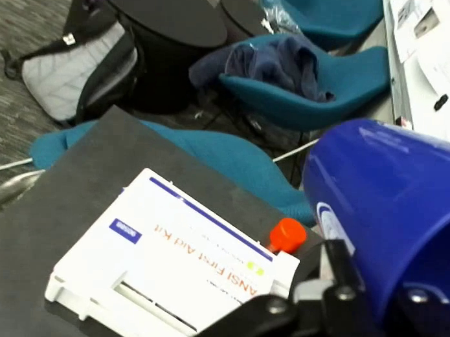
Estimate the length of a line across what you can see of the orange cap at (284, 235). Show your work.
Real span ~ 5.1 cm
Opposite edges: (275, 227), (297, 248)
Span in pixels = sqrt((297 - 275)**2 + (248 - 227)**2) = 30 px
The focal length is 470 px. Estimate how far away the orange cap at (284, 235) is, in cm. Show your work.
Depth = focal length * real span / span in pixels = 470 * 5.1 / 30 = 79.9 cm
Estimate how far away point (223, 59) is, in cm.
206.8
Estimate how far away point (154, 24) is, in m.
1.854
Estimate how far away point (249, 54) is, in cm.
206.1
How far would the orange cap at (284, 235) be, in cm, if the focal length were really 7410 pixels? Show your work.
Depth = focal length * real span / span in pixels = 7410 * 5.1 / 30 = 1259.7 cm
